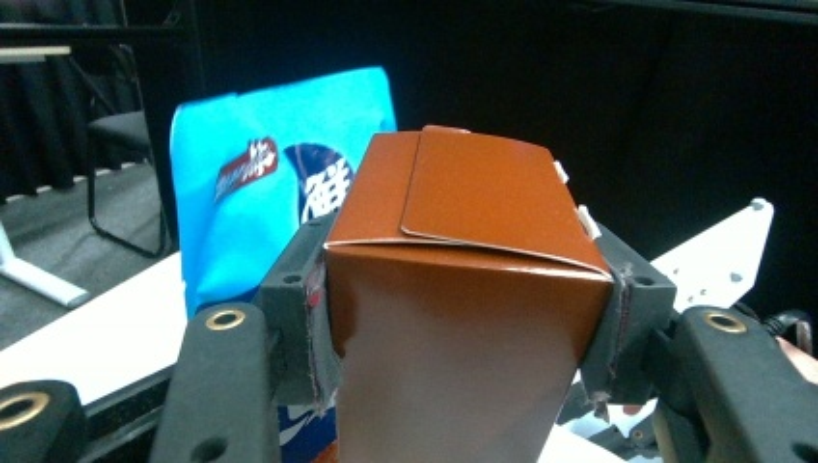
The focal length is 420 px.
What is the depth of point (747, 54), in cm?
79.9
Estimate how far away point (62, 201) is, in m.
1.811
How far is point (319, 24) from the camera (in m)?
1.173
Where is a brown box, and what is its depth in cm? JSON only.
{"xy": [469, 276], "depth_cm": 7.6}
